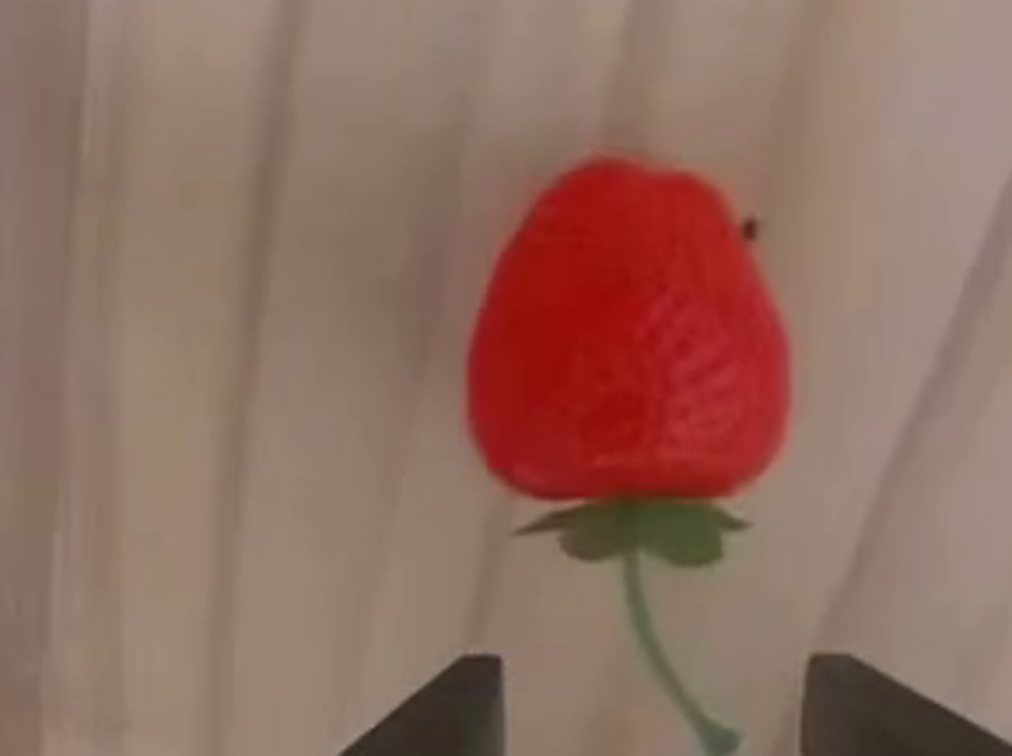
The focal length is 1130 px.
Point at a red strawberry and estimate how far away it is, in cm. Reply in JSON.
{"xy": [628, 351], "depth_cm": 12.3}
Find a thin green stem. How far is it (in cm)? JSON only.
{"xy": [716, 733], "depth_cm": 19.6}
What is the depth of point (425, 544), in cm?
17.0
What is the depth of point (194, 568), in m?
0.167
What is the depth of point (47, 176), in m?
0.138
